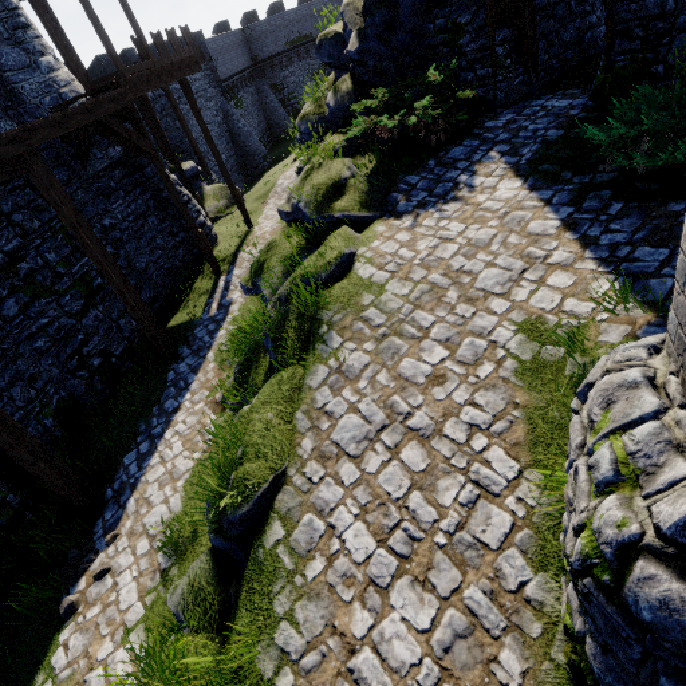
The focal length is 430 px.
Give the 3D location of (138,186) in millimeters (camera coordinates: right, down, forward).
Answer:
(-6723, -5163, 13725)

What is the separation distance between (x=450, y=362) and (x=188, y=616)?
409 cm

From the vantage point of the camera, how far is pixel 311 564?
4.46m

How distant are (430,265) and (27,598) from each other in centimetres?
801

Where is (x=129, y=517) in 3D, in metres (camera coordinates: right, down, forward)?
(-3.69, 2.99, 7.53)

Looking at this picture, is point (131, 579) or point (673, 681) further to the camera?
point (131, 579)

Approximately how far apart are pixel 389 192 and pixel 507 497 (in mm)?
6310

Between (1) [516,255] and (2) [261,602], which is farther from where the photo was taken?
(1) [516,255]

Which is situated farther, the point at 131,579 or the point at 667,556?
the point at 131,579

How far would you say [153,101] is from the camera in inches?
864

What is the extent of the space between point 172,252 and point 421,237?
33.5ft

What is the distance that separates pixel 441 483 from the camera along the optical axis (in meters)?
4.47

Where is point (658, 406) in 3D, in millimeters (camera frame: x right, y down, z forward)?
(1670, 329, 2319)

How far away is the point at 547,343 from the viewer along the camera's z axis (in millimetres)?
4901

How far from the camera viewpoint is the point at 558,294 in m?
5.19

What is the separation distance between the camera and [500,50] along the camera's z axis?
28.5ft

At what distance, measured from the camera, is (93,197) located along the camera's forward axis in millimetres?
12089

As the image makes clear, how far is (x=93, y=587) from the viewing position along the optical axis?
665cm

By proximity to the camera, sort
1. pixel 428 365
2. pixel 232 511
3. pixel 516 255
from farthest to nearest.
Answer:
pixel 516 255
pixel 428 365
pixel 232 511

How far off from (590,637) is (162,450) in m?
7.73

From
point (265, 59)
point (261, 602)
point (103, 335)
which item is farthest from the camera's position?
point (265, 59)

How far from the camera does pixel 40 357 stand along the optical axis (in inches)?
379

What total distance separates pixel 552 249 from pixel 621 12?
4705 millimetres
